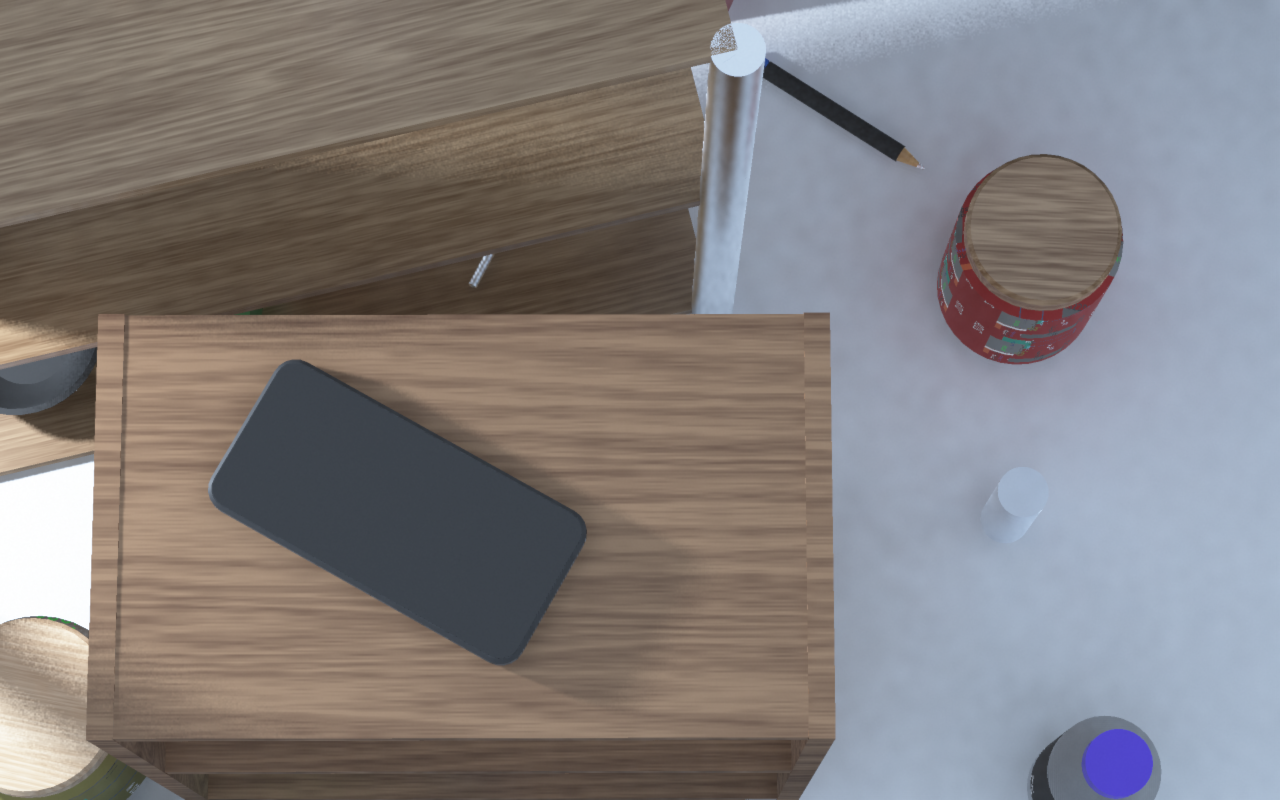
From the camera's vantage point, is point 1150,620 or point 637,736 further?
point 1150,620

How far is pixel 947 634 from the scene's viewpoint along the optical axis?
1.656 metres

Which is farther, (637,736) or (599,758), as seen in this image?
(599,758)

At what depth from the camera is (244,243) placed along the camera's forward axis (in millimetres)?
1466

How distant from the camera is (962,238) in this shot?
158.3cm

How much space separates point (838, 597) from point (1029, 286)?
7.73 inches

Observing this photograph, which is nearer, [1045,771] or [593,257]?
[1045,771]

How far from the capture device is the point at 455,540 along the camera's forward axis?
1.341 m

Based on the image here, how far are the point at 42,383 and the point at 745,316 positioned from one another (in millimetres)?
450

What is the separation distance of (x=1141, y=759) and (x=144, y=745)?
438 mm

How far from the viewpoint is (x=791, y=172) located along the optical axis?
1701 millimetres

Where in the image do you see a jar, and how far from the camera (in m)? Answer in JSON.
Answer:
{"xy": [1029, 258], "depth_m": 1.564}

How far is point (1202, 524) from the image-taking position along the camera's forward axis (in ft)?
5.470

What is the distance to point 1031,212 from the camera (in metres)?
1.568

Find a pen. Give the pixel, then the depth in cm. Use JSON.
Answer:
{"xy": [838, 114], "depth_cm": 169.8}

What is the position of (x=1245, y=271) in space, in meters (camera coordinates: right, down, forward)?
(0.302, -0.064, 1.692)

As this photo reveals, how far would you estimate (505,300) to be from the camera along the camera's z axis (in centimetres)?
168.0

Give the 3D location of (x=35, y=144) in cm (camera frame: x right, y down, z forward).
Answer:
(-22.3, -9.4, 125.3)

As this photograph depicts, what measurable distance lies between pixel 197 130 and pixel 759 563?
283 mm
